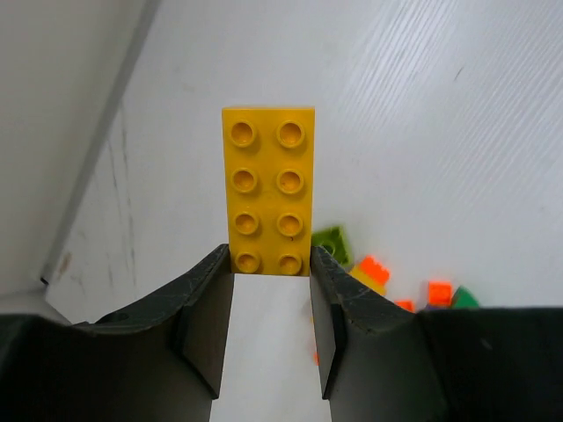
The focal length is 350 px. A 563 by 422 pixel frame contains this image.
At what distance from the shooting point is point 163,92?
0.339 metres

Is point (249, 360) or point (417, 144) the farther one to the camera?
point (249, 360)

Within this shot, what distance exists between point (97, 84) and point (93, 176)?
98 mm

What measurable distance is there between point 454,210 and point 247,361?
0.228 m

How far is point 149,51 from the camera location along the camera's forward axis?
342 millimetres

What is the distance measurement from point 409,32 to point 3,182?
1.202ft

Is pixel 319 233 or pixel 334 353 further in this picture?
pixel 319 233

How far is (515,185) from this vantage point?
250 mm

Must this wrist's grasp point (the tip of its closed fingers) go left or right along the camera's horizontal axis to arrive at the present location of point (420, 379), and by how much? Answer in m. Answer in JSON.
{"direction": "right", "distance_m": 0.021}

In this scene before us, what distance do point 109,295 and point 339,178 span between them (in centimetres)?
28.0

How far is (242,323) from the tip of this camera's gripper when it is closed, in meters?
0.199

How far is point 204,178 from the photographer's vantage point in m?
0.329

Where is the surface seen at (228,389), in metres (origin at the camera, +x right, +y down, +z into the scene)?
(-0.055, 0.170, 0.335)

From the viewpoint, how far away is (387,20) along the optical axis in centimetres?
26.9

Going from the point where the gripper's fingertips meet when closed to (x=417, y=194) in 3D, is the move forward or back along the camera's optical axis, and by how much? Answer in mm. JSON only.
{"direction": "forward", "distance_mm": 122}

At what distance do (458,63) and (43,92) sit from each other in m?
0.340

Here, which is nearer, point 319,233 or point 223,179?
point 319,233

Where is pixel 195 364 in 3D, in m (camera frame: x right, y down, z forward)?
(-0.023, 0.038, 0.088)

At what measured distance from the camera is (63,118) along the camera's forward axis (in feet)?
1.047

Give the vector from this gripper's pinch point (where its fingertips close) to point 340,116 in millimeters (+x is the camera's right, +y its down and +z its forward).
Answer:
(53, -99, 136)

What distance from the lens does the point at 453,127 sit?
26.0 centimetres

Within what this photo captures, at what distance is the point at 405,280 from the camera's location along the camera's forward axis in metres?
0.278

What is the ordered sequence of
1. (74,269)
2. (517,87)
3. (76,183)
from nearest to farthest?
1. (517,87)
2. (76,183)
3. (74,269)

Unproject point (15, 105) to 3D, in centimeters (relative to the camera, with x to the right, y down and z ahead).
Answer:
(-22.0, -9.0, 27.9)

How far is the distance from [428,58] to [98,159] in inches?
13.21

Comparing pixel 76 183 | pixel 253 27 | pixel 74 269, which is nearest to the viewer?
pixel 253 27

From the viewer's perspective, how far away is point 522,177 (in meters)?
0.248
